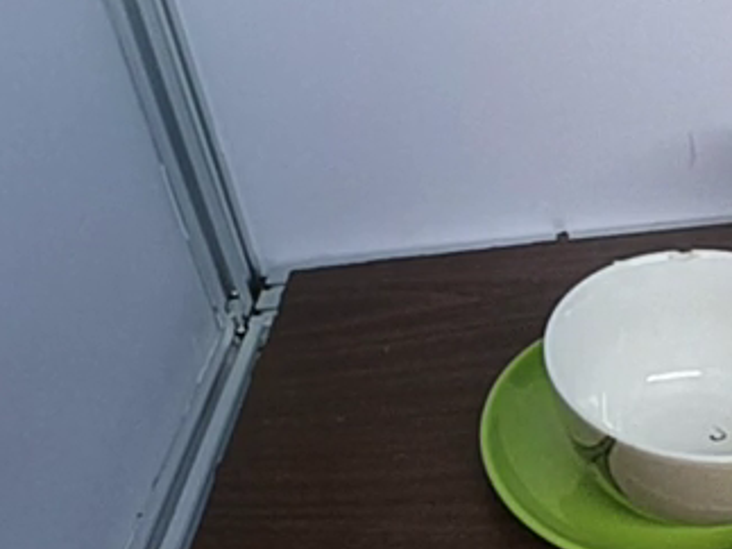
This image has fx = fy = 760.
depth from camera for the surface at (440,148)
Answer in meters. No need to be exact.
The depth is 0.47 m.

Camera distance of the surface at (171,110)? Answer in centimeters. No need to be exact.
The surface at (171,110) sits about 45 cm away.

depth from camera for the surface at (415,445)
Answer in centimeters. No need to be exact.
33 cm or so.

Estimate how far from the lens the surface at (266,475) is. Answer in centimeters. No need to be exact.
33 cm or so.

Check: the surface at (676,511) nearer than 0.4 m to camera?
Yes.

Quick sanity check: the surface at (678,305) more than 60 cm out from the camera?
No.

